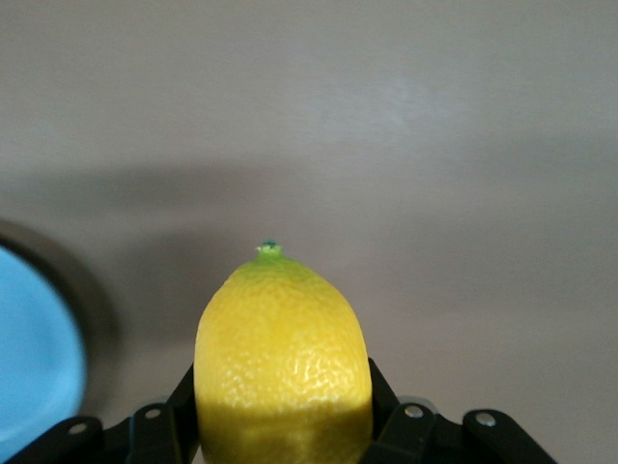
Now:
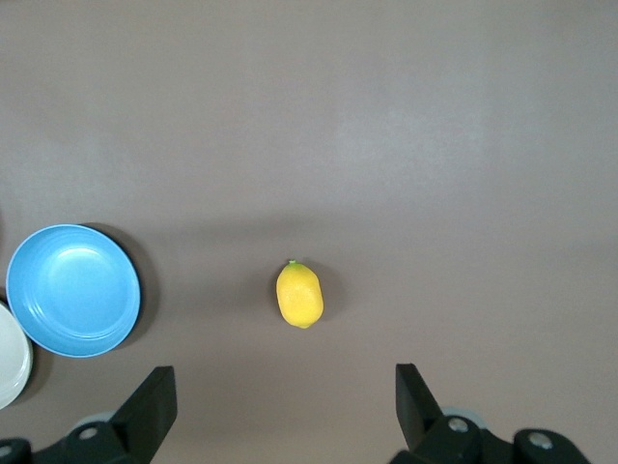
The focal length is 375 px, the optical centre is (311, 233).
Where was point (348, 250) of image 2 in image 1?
[466, 273]
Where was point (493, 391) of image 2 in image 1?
out of view
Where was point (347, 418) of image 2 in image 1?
out of view
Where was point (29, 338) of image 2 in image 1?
out of view
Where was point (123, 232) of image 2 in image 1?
[34, 238]
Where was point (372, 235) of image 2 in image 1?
[508, 248]
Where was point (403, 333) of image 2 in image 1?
[533, 399]
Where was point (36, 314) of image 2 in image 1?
out of view
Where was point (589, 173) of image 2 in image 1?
out of view
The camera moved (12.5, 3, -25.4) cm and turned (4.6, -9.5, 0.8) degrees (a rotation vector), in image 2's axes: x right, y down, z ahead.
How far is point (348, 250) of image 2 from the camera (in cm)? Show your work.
Match in image 1: (466, 273)
Lens distortion: small
Corrected for the turn = (466, 273) rotated by (-4.6, 9.5, -0.8) degrees = (548, 306)
Parallax in x = 548 - 348 = 200 px
Pixels from centre = 548 - 311 = 237 px
Depth = (focal length * move right - pixels from centre * move ahead) / parallax = (375 * 12.5 - 237 * (-25.4)) / 200 = (4687.5 - (-6019.8)) / 200 = 10707.3 / 200 = 53.5 cm
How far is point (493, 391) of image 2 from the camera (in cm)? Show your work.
Match in image 1: out of view, so can't triangulate
Depth by eye ~ 54.5 cm
